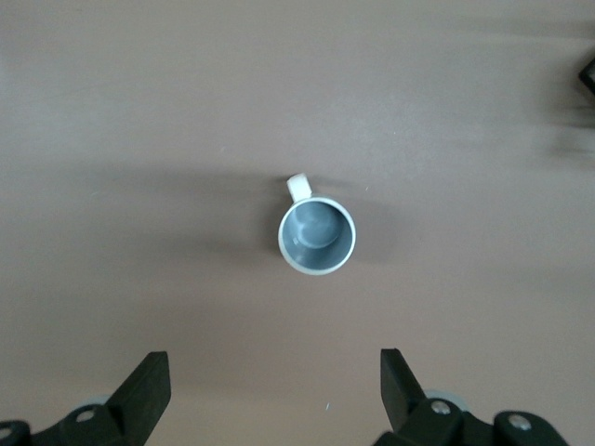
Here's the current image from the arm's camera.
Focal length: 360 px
State whether the handle appears left or right of the gripper.
Right, no doubt.
Forward gap along the gripper's pointing direction between gripper tips and the handle, in centimetres?
About 29.0 cm along the axis.
In gripper-forward terms, how far away is the cup from the tips, in centimetres?
The cup: 30.7 cm.
Q: lateral offset of the cup from the end effector's fingertips. (Unit: centimetres)
Something like 3.6 cm right.
